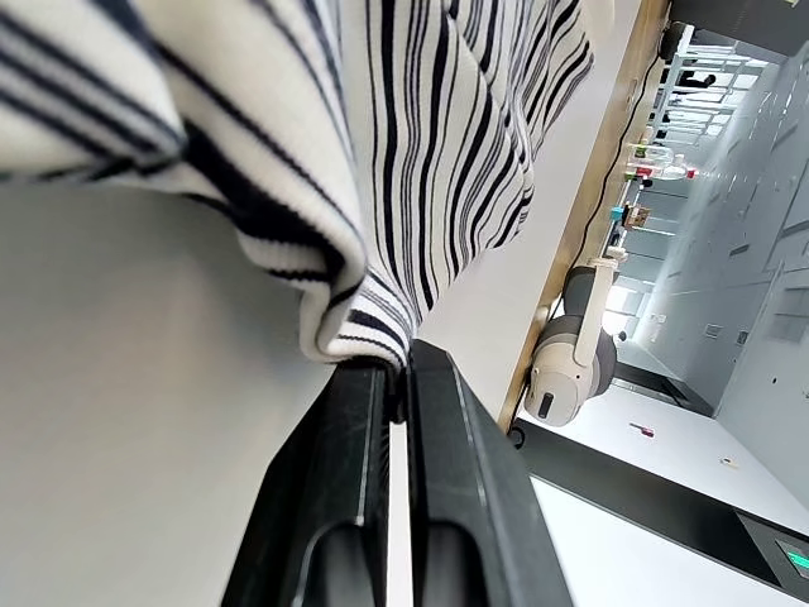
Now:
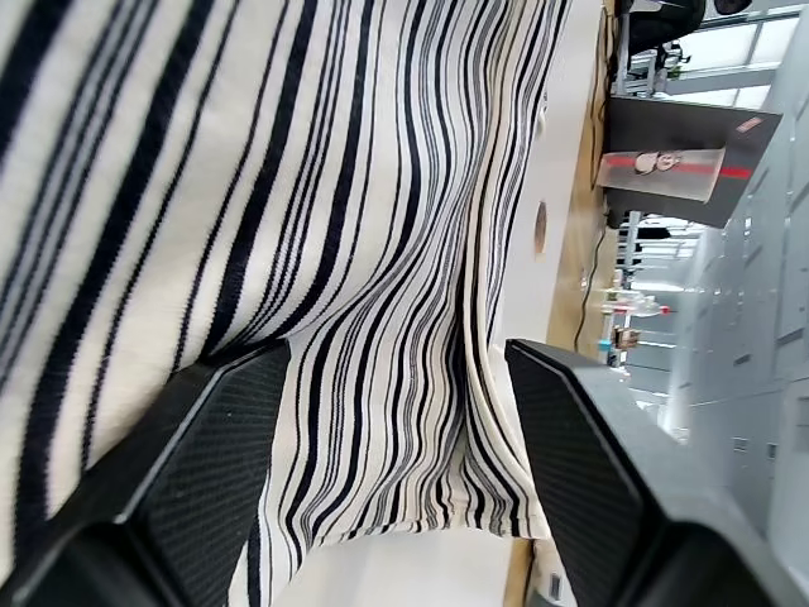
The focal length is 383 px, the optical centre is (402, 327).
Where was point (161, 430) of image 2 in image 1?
on the gripper
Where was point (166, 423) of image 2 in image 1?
on the gripper
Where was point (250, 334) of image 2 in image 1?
moved
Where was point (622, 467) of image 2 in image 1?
on the gripper
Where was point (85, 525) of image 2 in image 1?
on the gripper
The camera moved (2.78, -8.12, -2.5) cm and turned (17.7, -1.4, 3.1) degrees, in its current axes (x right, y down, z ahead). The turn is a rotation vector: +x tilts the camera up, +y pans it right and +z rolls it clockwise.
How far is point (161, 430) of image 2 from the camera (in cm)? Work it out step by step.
Same point in image 1: it moves with the camera, so can't triangulate
Estimated depth ≈ 6.0 cm
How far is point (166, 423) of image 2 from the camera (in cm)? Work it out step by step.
Same point in image 1: it moves with the camera, so can't triangulate
Estimated depth ≈ 6.1 cm
